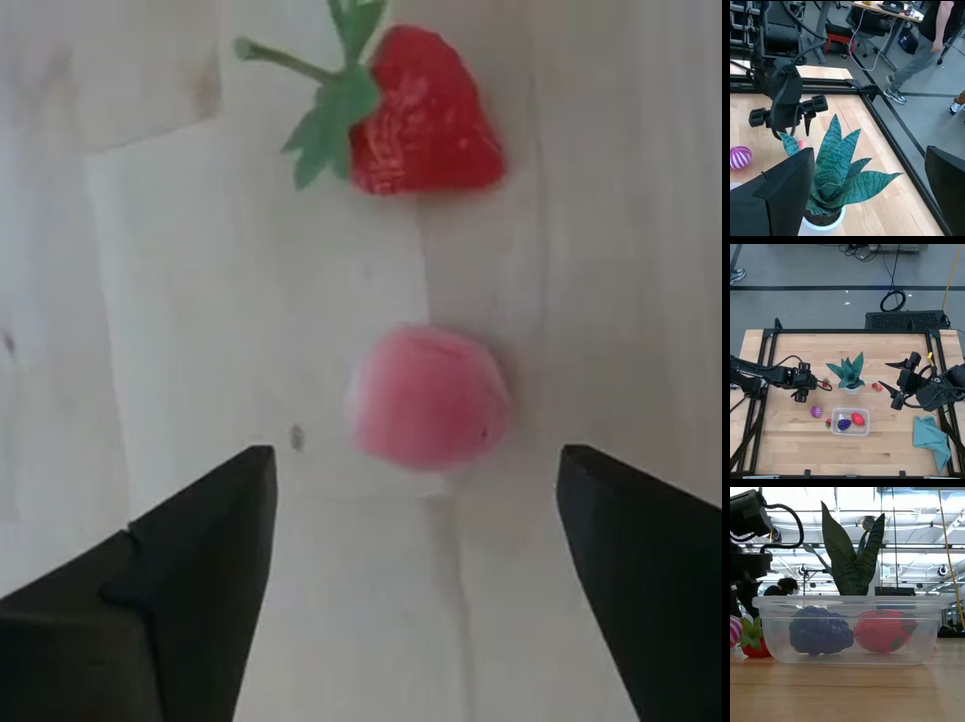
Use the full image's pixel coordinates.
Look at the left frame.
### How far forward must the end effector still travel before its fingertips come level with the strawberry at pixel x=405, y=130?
3.1 centimetres

